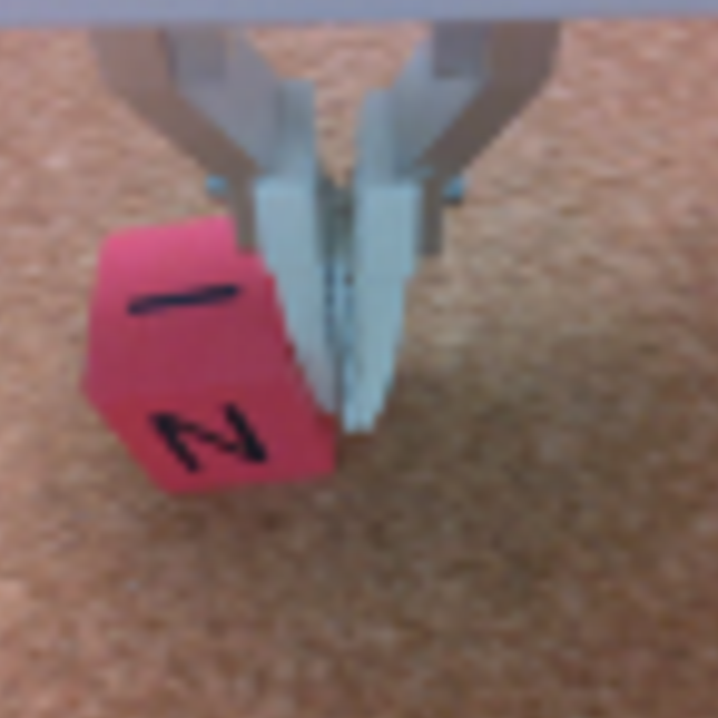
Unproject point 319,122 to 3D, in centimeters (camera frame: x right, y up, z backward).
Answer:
(-0.9, 5.4, -23.8)

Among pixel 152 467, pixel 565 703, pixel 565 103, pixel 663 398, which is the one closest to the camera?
pixel 565 703

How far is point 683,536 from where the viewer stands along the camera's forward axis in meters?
0.171

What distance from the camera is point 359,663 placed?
0.559ft

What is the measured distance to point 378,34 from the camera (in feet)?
0.819

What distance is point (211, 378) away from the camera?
148 mm

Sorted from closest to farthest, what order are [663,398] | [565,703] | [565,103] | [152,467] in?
[565,703]
[663,398]
[565,103]
[152,467]

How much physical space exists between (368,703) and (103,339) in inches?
2.81

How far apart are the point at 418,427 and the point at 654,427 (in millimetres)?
42

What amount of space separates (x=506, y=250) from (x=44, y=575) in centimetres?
10.8

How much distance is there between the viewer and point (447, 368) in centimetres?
19.7

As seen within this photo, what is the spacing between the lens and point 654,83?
0.224 meters

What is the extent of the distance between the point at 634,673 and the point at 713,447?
0.042 meters

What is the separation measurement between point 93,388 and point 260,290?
0.093ft

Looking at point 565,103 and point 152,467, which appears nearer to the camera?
point 565,103

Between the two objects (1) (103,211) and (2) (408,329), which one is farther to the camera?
(1) (103,211)

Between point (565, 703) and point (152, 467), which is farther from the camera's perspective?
point (152, 467)

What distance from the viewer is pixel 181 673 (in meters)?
0.175

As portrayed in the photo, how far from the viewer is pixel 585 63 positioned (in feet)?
0.760

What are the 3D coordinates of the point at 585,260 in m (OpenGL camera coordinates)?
(0.045, 0.019, -0.204)

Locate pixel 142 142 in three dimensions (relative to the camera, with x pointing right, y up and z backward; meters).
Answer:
(-0.051, 0.051, -0.245)

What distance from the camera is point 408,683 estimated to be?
167mm
